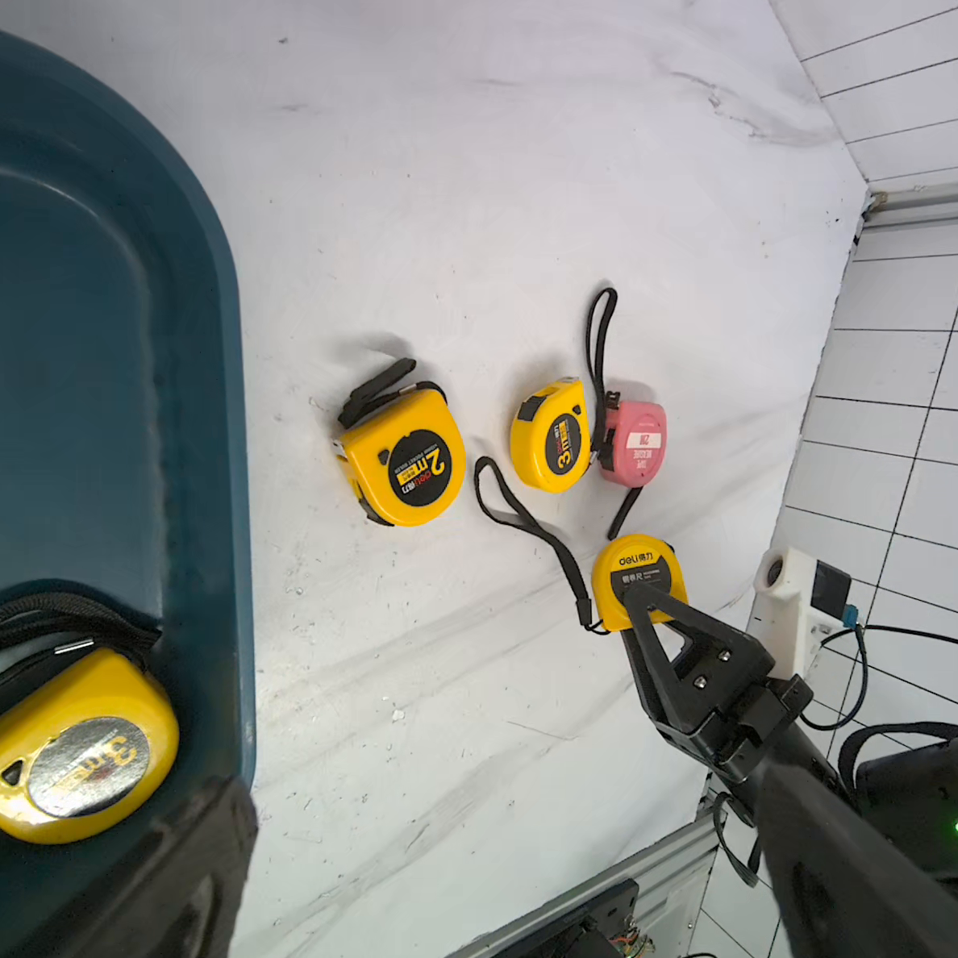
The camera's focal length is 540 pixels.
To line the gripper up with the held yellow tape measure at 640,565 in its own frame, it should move 0.096 meters right and 0.103 meters down.
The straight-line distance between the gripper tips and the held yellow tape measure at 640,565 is 0.255 meters.
